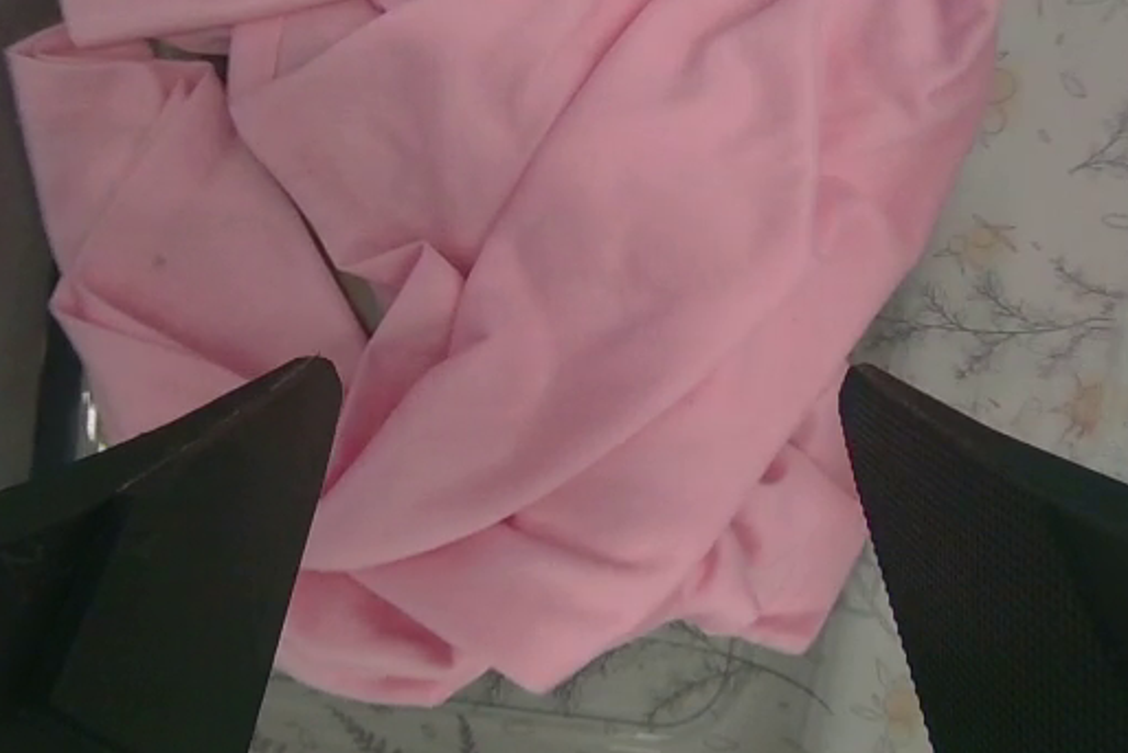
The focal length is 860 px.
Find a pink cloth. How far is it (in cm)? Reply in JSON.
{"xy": [624, 102], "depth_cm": 22.9}
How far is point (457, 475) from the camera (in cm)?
23.2
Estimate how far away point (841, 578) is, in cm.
26.0
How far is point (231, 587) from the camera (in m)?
0.109
